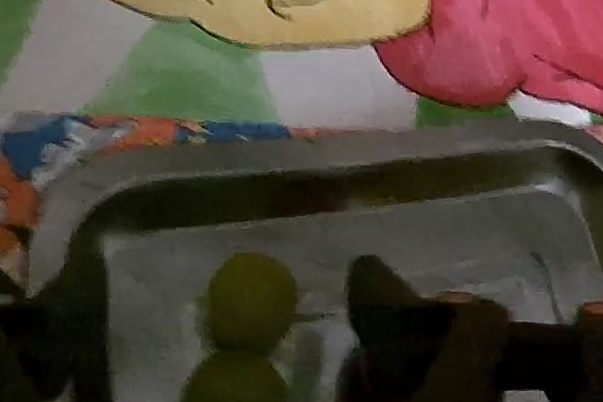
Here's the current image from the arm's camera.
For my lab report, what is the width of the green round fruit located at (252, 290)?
2.5cm

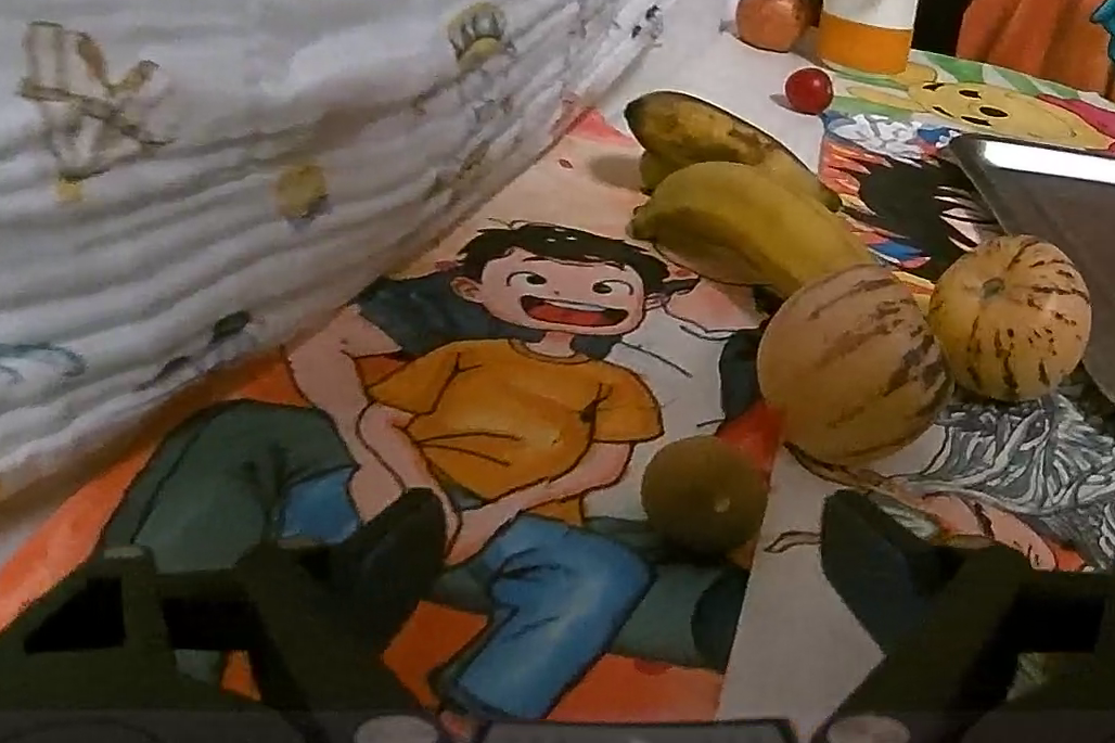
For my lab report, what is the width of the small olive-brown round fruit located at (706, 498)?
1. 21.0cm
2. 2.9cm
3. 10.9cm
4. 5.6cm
2

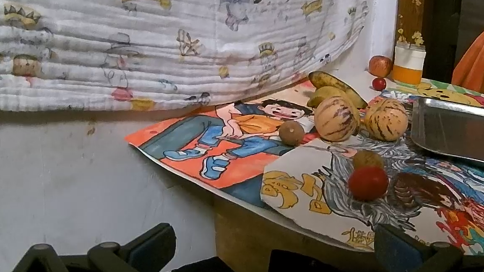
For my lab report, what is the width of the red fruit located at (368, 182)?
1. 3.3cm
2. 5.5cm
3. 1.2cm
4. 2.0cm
1

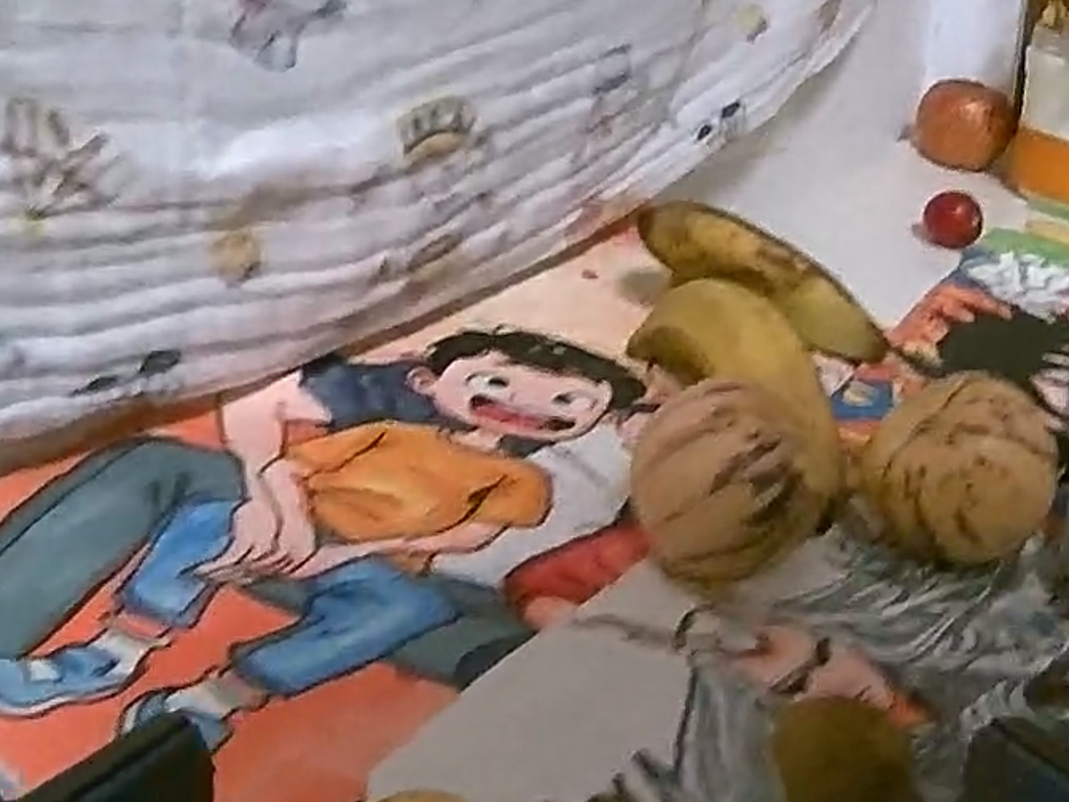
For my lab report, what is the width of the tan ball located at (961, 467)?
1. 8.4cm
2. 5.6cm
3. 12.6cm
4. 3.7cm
2

